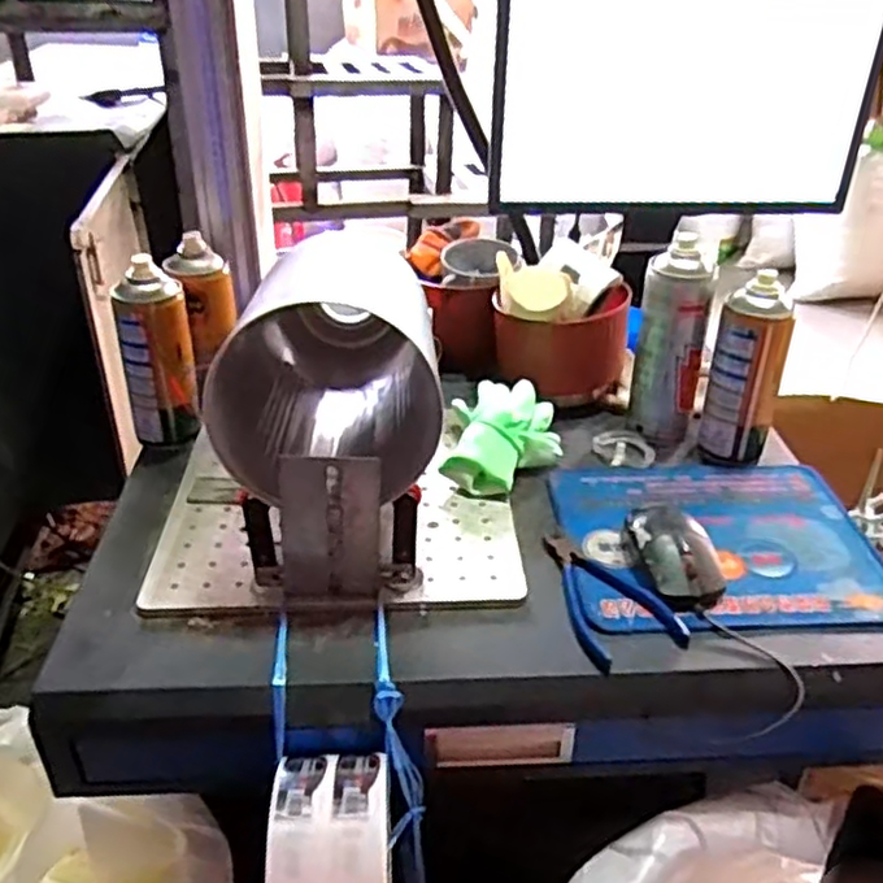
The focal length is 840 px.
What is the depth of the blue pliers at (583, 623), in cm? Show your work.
Edges: (558, 535), (604, 675)
Real span across the view: about 11.6 cm
Apparent span = sqrt((604 - 558)^2 + (675 - 535)^2) = 147 px
Distance = focal length * real span / apparent span = 840 * 11.6 / 147 = 66.3 cm
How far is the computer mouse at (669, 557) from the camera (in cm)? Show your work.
Edges: (639, 508), (710, 609)
Real span across the view: about 10.1 cm
Apparent span = sqrt((710 - 639)^2 + (609 - 508)^2) = 123 px
Distance = focal length * real span / apparent span = 840 * 10.1 / 123 = 69.0 cm
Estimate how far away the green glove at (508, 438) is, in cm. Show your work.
Edges: (448, 455), (561, 455)
Real span across the view: about 10.8 cm
Apparent span = 561 - 448 = 113 px
Distance = focal length * real span / apparent span = 840 * 10.8 / 113 = 80.3 cm
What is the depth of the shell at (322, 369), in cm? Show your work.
Edges: (380, 240), (382, 504)
Real span across the view: about 22.2 cm
Apparent span = sqrt((382 - 380)^2 + (504 - 240)^2) = 264 px
Distance = focal length * real span / apparent span = 840 * 22.2 / 264 = 70.6 cm
